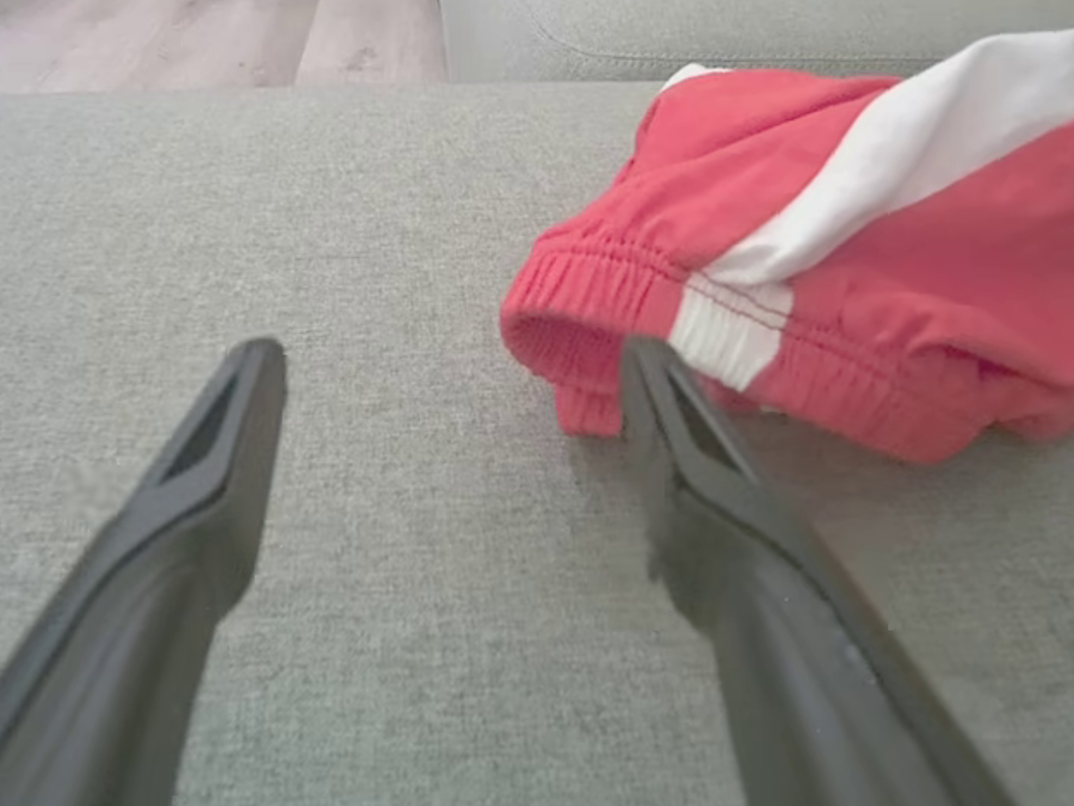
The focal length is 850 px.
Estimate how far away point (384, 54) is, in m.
1.588
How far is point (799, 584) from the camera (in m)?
0.070
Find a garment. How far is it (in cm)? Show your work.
Location: (895, 243)
Edges: (986, 39), (1011, 429)
Apparent size = sqrt((1011 - 986)^2 + (429 - 39)^2) = 391 px
True size: about 7.6 cm
Depth = focal length * true size / apparent size = 850 * 7.6 / 391 = 16.5 cm
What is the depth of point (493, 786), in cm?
14.3
